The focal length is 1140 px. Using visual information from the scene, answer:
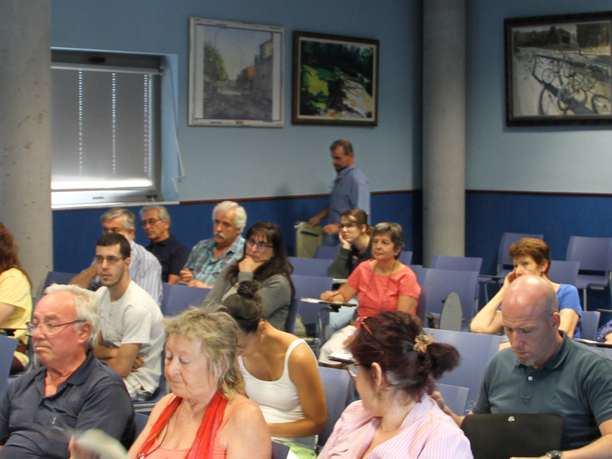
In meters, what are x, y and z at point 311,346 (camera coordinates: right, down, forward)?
(0.03, 0.68, 6.60)

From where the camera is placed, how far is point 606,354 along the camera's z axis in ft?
12.0

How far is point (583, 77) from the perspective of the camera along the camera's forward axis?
37.8 feet

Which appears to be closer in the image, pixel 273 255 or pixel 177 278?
pixel 273 255

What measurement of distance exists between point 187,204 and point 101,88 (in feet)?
4.18

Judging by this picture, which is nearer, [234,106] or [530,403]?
[530,403]

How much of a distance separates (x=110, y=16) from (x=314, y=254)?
2830mm

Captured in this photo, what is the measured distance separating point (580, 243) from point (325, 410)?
279 inches

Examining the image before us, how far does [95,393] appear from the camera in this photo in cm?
360

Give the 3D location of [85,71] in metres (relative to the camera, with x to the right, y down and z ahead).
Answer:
(-1.82, -1.31, 9.40)

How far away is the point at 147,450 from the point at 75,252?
5.99m

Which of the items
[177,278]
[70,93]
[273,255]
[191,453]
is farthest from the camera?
[70,93]

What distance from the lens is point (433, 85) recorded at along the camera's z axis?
39.1 feet

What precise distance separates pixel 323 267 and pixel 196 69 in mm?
2594

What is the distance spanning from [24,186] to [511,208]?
5701 mm

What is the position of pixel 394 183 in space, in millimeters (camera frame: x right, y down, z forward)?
(953, -492, 12206)

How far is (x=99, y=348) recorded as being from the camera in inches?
210

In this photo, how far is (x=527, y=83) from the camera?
11.9 metres

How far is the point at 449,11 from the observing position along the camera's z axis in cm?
1187

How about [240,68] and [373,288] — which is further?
[240,68]

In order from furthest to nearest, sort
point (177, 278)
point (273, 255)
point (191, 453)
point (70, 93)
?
point (70, 93)
point (177, 278)
point (273, 255)
point (191, 453)

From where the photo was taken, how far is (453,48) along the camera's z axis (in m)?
11.9

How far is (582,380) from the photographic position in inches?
140
